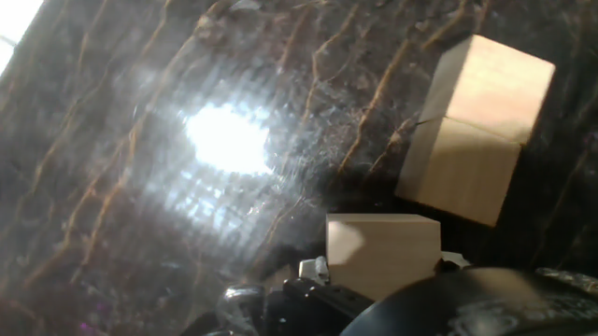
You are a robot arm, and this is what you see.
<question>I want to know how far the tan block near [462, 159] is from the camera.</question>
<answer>23.8 cm</answer>
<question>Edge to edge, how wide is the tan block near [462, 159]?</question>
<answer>6.1 cm</answer>
